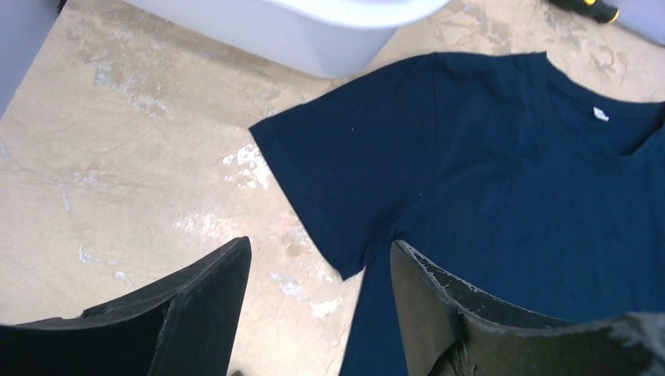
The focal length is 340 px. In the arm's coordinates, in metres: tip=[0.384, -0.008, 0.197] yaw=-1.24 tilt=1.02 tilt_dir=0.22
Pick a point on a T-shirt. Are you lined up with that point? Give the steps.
T-shirt: pixel (463, 156)
Where the gripper would land if lowered straight down: (292, 247)
Offset right in the image ≈ 0.181 m
Offset up in the image ≈ 0.100 m
Image right, in the arm's axes = (cos(yaw), sin(yaw)) = (cos(-1.24), sin(-1.24)) = (0.325, -0.946)
Image up, in the arm's axes = (-sin(yaw), cos(yaw)) = (0.946, 0.325)
Move = offset right · image right + offset up · image up = 0.181 · (0.325, -0.946) + 0.100 · (0.946, 0.325) = (0.153, -0.139) m
Target = tip + move = (0.384, -0.008) + (0.153, -0.139) = (0.537, -0.147) m
Length of the move = √(0.153² + (-0.139)²) = 0.207 m
Lined up (within 0.02 m)? 0.207 ≥ 0.02, so no
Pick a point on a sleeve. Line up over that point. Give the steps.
Sleeve: pixel (347, 145)
Where the gripper would land if lowered straight down: (292, 247)
Offset right in the image ≈ 0.052 m
Offset up in the image ≈ 0.103 m
Image right, in the arm's axes = (cos(yaw), sin(yaw)) = (cos(-1.24), sin(-1.24)) = (0.325, -0.946)
Image up, in the arm's axes = (-sin(yaw), cos(yaw)) = (0.946, 0.325)
Move = offset right · image right + offset up · image up = 0.052 · (0.325, -0.946) + 0.103 · (0.946, 0.325) = (0.114, -0.016) m
Target = tip + move = (0.384, -0.008) + (0.114, -0.016) = (0.498, -0.024) m
Length of the move = √(0.114² + (-0.016)²) = 0.115 m
Lined up already (within 0.02 m)? 0.115 ≥ 0.02, so no
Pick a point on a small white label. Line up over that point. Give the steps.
Small white label: pixel (599, 113)
Where the gripper would land if lowered straight down: (292, 247)
Offset right in the image ≈ 0.369 m
Offset up in the image ≈ 0.165 m
Image right, in the arm's axes = (cos(yaw), sin(yaw)) = (cos(-1.24), sin(-1.24)) = (0.325, -0.946)
Image up, in the arm's axes = (-sin(yaw), cos(yaw)) = (0.946, 0.325)
Move = offset right · image right + offset up · image up = 0.369 · (0.325, -0.946) + 0.165 · (0.946, 0.325) = (0.276, -0.295) m
Target = tip + move = (0.384, -0.008) + (0.276, -0.295) = (0.660, -0.303) m
Length of the move = √(0.276² + (-0.295)²) = 0.404 m
Lined up already (within 0.02 m)? 0.404 ≥ 0.02, so no
